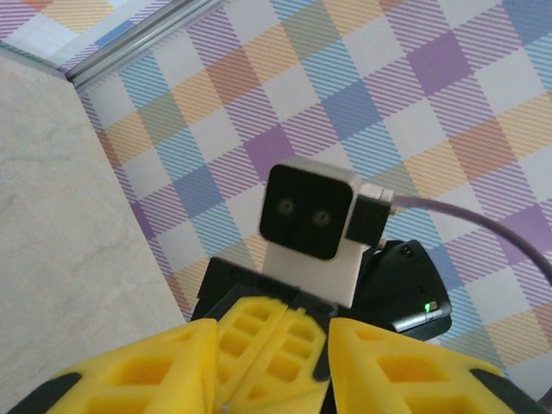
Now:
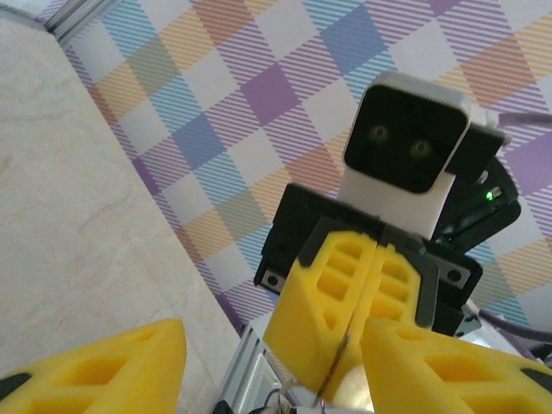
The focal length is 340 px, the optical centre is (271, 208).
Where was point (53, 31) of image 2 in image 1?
[72, 80]
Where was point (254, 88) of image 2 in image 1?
[257, 145]
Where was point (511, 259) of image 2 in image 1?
[499, 328]
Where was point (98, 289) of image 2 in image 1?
[84, 335]
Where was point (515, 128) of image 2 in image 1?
[499, 201]
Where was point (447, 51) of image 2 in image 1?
[436, 126]
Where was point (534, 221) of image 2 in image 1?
[521, 291]
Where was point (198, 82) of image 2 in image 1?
[204, 136]
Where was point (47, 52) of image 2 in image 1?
[64, 98]
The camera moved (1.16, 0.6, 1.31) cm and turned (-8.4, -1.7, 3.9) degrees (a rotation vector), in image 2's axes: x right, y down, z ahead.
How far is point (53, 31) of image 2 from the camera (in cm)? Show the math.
Match in image 1: (72, 80)
Lens distortion: small
Corrected for the turn = (72, 80) rotated by (8.4, 1.7, -3.9) degrees = (62, 37)
Parallax in x = 62 - 53 = 9 px, too small to triangulate
Estimated depth ~ 67.2 cm
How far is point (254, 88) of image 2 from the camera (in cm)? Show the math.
Match in image 1: (257, 145)
Lens distortion: small
Corrected for the turn = (257, 145) rotated by (8.4, 1.7, -3.9) degrees = (261, 93)
Parallax in x = 261 - 254 = 7 px, too small to triangulate
Estimated depth ~ 65.4 cm
